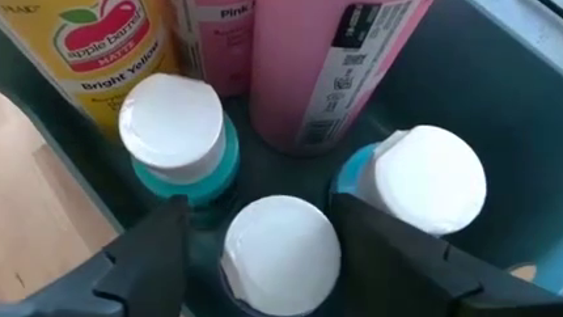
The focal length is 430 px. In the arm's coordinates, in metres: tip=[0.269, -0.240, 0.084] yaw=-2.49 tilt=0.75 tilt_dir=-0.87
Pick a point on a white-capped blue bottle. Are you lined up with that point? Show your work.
White-capped blue bottle: pixel (180, 136)
Spot straight below the gripper: (268, 207)
Error right in the image ≈ -0.022 m
Error up in the image ≈ 0.016 m
Image right, in the arm's axes = (cos(yaw), sin(yaw)) = (cos(-2.49), sin(-2.49)) = (-0.795, -0.606)
Image up, in the arm's axes = (-sin(yaw), cos(yaw)) = (0.606, -0.795)
Move = error right × image right + error up × image up = -0.022 × (-0.795, -0.606) + 0.016 × (0.606, -0.795) = (0.027, 0.001) m
Goal = tip + move = (0.269, -0.240) + (0.027, 0.001) = (0.296, -0.239) m
Length of the move = √(0.027² + 0.001²) = 0.027 m
Lined up (within 0.02 m)? 0.027 ≥ 0.02, so no
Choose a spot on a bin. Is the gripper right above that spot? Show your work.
Bin: pixel (470, 84)
Spot straight below the gripper: (268, 207)
Error right in the image ≈ 0.080 m
Error up in the image ≈ 0.055 m
Image right, in the arm's axes = (cos(yaw), sin(yaw)) = (cos(-2.49), sin(-2.49)) = (-0.795, -0.606)
Image up, in the arm's axes = (-sin(yaw), cos(yaw)) = (0.606, -0.795)
Move = error right × image right + error up × image up = 0.080 × (-0.795, -0.606) + 0.055 × (0.606, -0.795) = (-0.030, -0.092) m
Goal = tip + move = (0.269, -0.240) + (-0.030, -0.092) = (0.239, -0.332) m
Length of the move = √((-0.030)² + (-0.092)²) = 0.097 m
Lined up (within 0.02 m)? 0.097 ≥ 0.02, so no
